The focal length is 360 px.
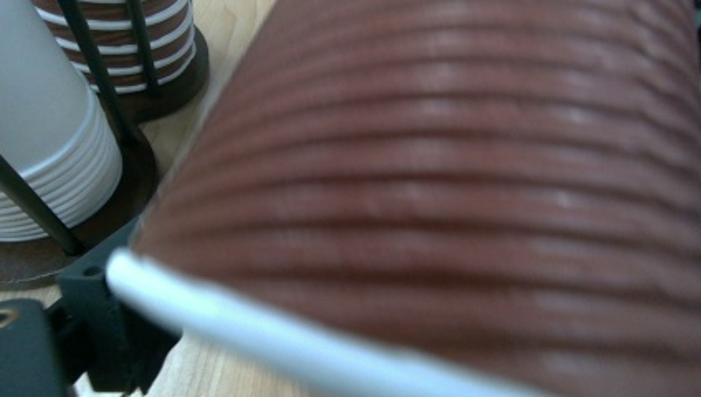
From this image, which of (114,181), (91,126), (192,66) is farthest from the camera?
(192,66)

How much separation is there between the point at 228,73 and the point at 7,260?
0.168 meters

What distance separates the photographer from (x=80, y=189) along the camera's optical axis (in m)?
0.158

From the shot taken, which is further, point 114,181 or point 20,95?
point 114,181

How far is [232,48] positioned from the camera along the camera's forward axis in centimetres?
27.3

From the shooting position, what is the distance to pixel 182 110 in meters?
0.233

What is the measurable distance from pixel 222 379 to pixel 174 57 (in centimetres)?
18.0

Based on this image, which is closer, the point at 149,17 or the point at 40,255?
the point at 40,255

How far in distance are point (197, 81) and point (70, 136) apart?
108 millimetres

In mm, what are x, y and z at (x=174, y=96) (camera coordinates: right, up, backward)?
(-111, 64, -225)

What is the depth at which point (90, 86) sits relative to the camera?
15.8 cm

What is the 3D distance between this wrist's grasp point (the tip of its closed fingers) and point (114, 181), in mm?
147

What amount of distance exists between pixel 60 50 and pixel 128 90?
0.075 metres

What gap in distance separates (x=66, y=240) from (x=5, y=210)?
0.023 meters

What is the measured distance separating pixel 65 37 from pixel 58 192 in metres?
0.085

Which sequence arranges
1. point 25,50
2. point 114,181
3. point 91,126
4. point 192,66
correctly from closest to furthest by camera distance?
point 25,50, point 91,126, point 114,181, point 192,66

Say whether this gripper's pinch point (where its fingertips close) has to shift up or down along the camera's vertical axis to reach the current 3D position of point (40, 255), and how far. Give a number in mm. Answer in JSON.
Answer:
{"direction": "down", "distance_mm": 24}

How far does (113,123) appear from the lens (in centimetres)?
18.3

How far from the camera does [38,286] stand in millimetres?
162

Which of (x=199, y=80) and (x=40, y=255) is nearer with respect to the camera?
(x=40, y=255)

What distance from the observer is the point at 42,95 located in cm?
12.6

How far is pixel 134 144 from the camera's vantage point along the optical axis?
7.81 inches

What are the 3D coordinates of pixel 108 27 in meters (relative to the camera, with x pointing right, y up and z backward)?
(-0.119, 0.084, -0.175)

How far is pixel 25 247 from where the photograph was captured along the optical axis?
161 millimetres

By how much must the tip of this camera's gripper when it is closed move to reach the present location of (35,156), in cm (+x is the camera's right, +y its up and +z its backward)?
(-12.7, 1.8, -2.1)

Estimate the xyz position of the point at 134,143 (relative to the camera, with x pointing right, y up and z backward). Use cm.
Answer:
(-12.0, 3.1, -19.8)
